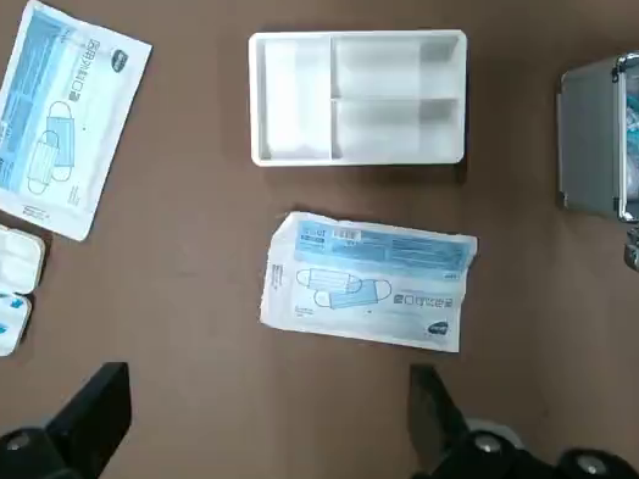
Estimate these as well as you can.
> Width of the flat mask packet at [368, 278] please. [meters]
My estimate is 0.143 m.
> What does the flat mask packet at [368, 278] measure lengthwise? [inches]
That's around 9.5 in.
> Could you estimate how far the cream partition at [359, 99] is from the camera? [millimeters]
Its depth is about 545 mm.
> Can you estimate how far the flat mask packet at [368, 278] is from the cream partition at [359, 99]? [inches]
Around 8.2 in.
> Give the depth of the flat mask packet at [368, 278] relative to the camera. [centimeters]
I'd say 56.0 cm.
